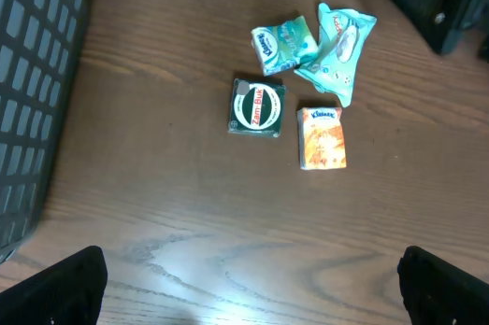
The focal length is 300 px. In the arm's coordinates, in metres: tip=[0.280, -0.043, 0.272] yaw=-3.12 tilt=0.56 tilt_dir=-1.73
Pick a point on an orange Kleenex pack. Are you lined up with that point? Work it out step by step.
Orange Kleenex pack: at (322, 138)
Spot straight below the gripper: (223, 206)
Offset right in the image ≈ 0.113 m
Offset up in the image ≈ 0.081 m
Image right, in the arm's axes = (cos(yaw), sin(yaw)) = (cos(-3.12), sin(-3.12)) = (-1.000, -0.022)
Image up, in the arm's axes = (-sin(yaw), cos(yaw)) = (0.022, -1.000)
Move = offset right * image right + offset up * image up = 0.113 * (-1.000, -0.022) + 0.081 * (0.022, -1.000) = (-0.111, -0.083) m
Goal = tip + move = (0.280, -0.043) + (-0.111, -0.083) = (0.169, -0.126) m
Distance to move = sqrt((-0.111)^2 + (-0.083)^2) = 0.139 m
Lined up (within 0.02 m)? 0.139 >= 0.02, so no
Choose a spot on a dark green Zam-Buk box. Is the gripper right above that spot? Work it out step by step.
Dark green Zam-Buk box: at (258, 107)
Spot straight below the gripper: (223, 206)
Offset right in the image ≈ 0.039 m
Offset up in the image ≈ 0.117 m
Image right, in the arm's axes = (cos(yaw), sin(yaw)) = (cos(-3.12), sin(-3.12)) = (-1.000, -0.022)
Image up, in the arm's axes = (-sin(yaw), cos(yaw)) = (0.022, -1.000)
Move = offset right * image right + offset up * image up = 0.039 * (-1.000, -0.022) + 0.117 * (0.022, -1.000) = (-0.036, -0.118) m
Goal = tip + move = (0.280, -0.043) + (-0.036, -0.118) = (0.244, -0.161) m
Distance to move = sqrt((-0.036)^2 + (-0.118)^2) = 0.123 m
Lined up (within 0.02 m)? 0.123 >= 0.02, so no
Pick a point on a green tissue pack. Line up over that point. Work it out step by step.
Green tissue pack: at (282, 43)
Spot straight below the gripper: (223, 206)
Offset right in the image ≈ 0.065 m
Offset up in the image ≈ 0.193 m
Image right, in the arm's axes = (cos(yaw), sin(yaw)) = (cos(-3.12), sin(-3.12)) = (-1.000, -0.022)
Image up, in the arm's axes = (-sin(yaw), cos(yaw)) = (0.022, -1.000)
Move = offset right * image right + offset up * image up = 0.065 * (-1.000, -0.022) + 0.193 * (0.022, -1.000) = (-0.061, -0.194) m
Goal = tip + move = (0.280, -0.043) + (-0.061, -0.194) = (0.219, -0.237) m
Distance to move = sqrt((-0.061)^2 + (-0.194)^2) = 0.203 m
Lined up already (within 0.02 m)? 0.203 >= 0.02, so no
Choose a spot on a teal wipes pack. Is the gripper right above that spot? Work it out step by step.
Teal wipes pack: at (341, 49)
Spot straight below the gripper: (223, 206)
Offset right in the image ≈ 0.137 m
Offset up in the image ≈ 0.189 m
Image right, in the arm's axes = (cos(yaw), sin(yaw)) = (cos(-3.12), sin(-3.12)) = (-1.000, -0.022)
Image up, in the arm's axes = (-sin(yaw), cos(yaw)) = (0.022, -1.000)
Move = offset right * image right + offset up * image up = 0.137 * (-1.000, -0.022) + 0.189 * (0.022, -1.000) = (-0.133, -0.192) m
Goal = tip + move = (0.280, -0.043) + (-0.133, -0.192) = (0.147, -0.235) m
Distance to move = sqrt((-0.133)^2 + (-0.192)^2) = 0.234 m
Lined up (within 0.02 m)? 0.234 >= 0.02, so no
